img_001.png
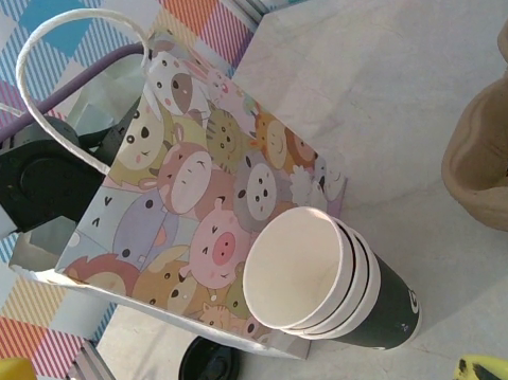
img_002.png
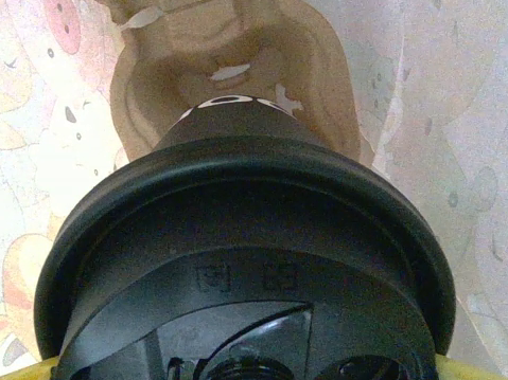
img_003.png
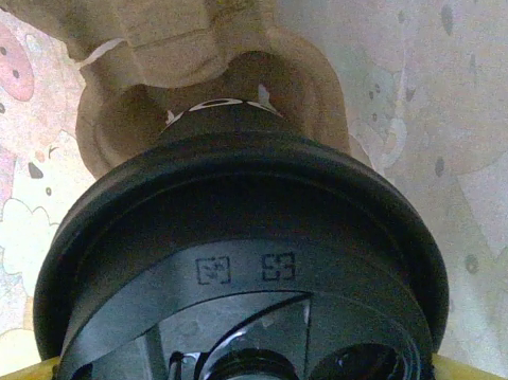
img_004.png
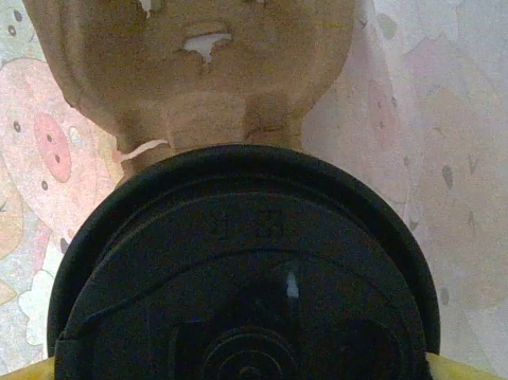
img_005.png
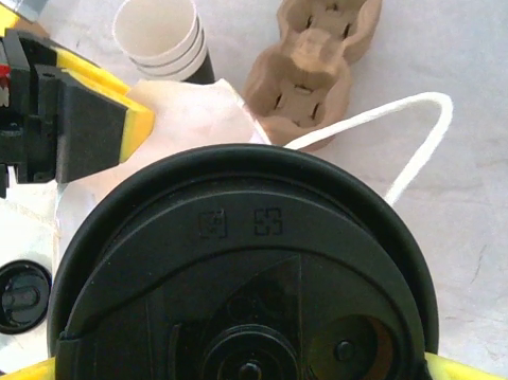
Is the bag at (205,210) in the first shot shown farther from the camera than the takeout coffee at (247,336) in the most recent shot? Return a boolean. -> true
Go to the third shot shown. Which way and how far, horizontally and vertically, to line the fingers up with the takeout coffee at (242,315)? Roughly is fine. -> left: 0.00 meters, then up: 0.03 meters
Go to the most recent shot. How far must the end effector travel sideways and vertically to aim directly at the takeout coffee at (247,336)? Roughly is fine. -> right: 0.00 meters, then up: 0.02 meters
